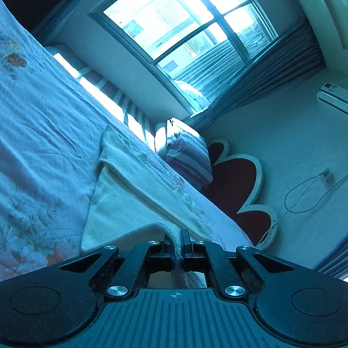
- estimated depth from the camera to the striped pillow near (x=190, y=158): 158.1 cm
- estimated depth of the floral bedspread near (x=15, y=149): 20.2 cm
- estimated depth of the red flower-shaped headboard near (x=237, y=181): 172.4 cm
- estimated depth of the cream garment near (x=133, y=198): 37.7 cm
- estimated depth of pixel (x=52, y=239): 18.6 cm
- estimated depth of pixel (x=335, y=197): 109.6 cm
